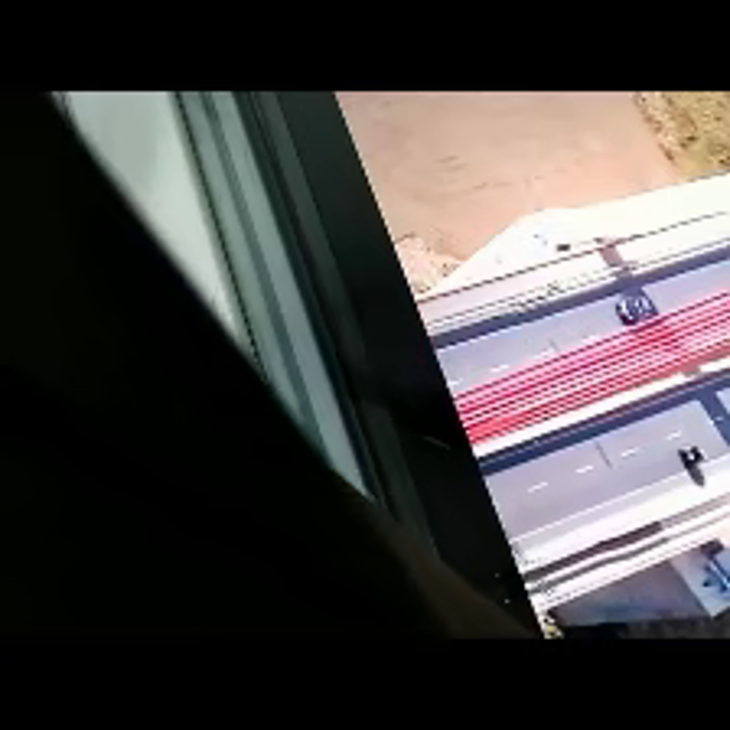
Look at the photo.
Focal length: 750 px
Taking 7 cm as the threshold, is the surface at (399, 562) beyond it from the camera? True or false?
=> true
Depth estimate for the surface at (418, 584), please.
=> The depth is 11 cm.
